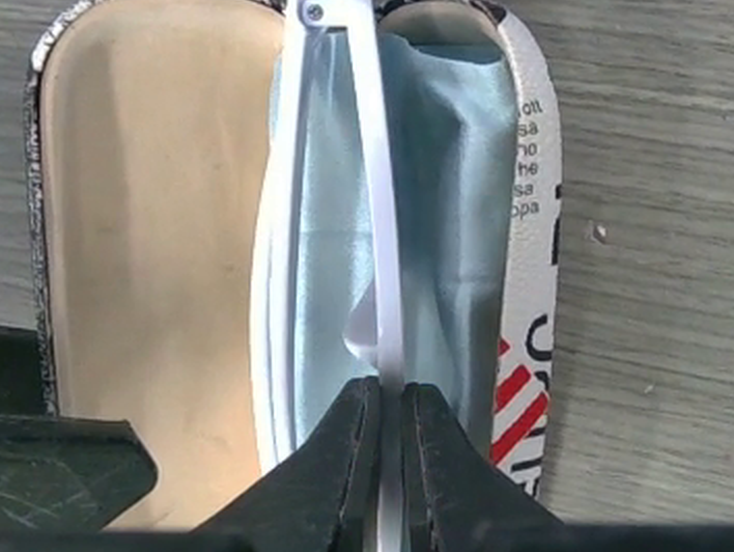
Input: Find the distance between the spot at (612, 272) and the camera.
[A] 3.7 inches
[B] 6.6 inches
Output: [B] 6.6 inches
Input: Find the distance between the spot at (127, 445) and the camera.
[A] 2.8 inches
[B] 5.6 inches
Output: [B] 5.6 inches
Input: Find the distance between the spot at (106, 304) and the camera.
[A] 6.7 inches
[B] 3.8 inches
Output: [A] 6.7 inches
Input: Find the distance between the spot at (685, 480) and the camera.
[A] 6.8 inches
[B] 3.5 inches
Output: [A] 6.8 inches
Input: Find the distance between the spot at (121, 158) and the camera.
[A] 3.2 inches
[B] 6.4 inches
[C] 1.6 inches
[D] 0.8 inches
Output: [B] 6.4 inches
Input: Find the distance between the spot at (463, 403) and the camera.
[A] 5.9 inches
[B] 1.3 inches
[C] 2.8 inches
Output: [A] 5.9 inches
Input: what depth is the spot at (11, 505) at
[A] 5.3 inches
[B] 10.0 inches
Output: [A] 5.3 inches
